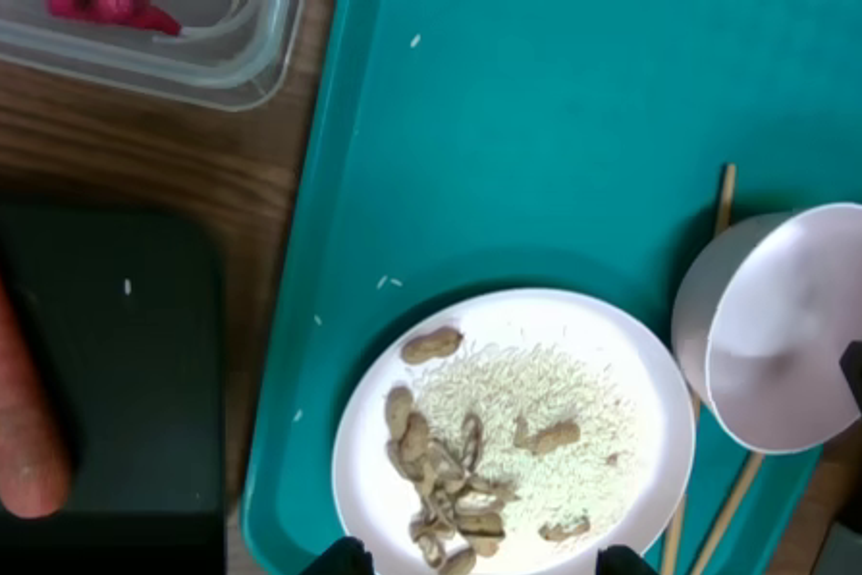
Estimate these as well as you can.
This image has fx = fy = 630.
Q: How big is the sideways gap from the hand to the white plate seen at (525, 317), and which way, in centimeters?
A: Around 2.0 cm to the right.
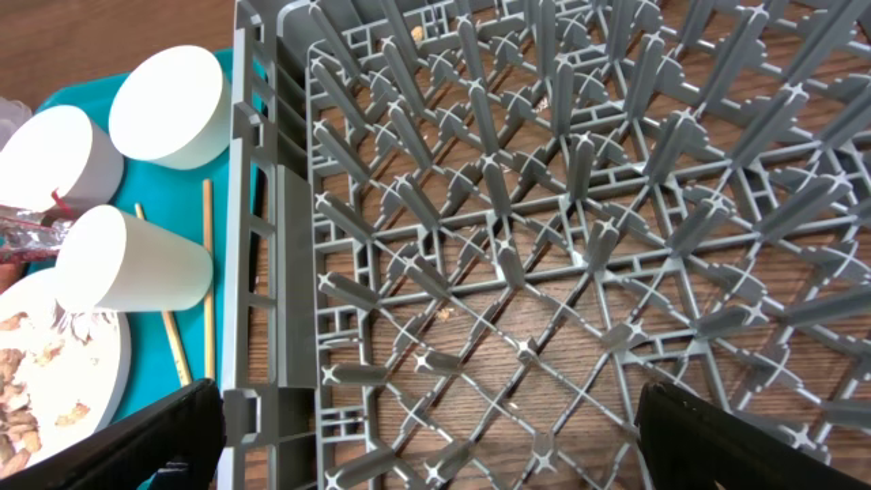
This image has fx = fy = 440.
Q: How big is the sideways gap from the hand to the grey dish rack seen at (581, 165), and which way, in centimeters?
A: Around 8.7 cm to the right.
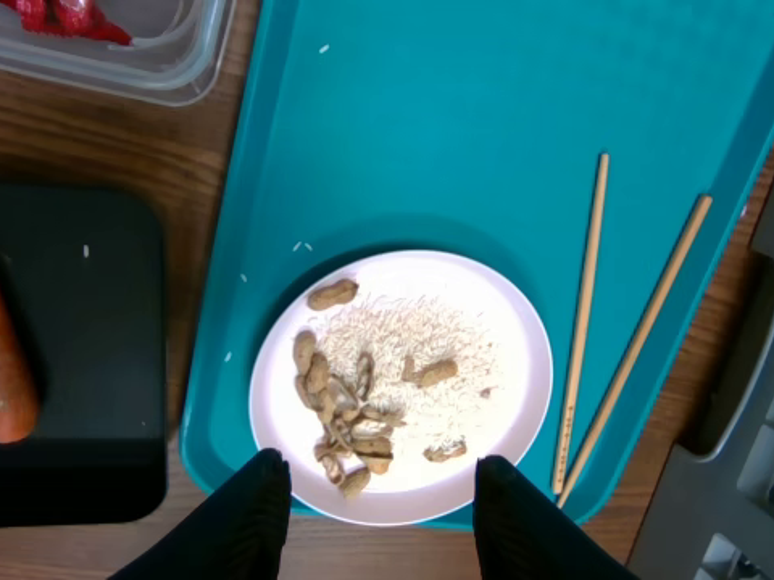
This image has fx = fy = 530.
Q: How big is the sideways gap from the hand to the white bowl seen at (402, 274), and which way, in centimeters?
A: Around 1.2 cm to the right.
